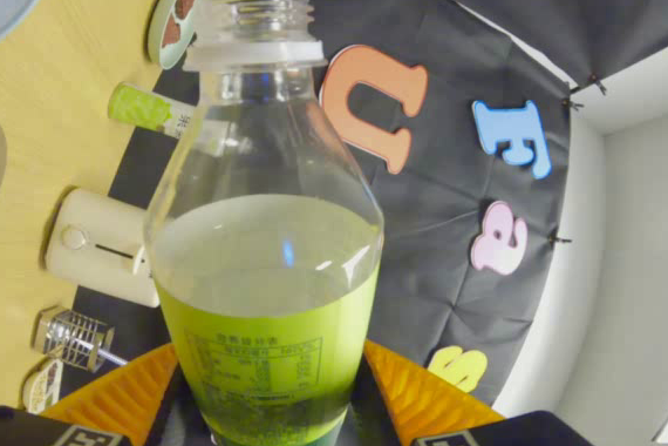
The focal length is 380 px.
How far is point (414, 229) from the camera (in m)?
0.902
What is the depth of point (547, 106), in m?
1.089
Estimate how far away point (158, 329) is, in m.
0.711
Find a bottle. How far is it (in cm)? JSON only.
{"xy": [265, 217], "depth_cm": 8.0}
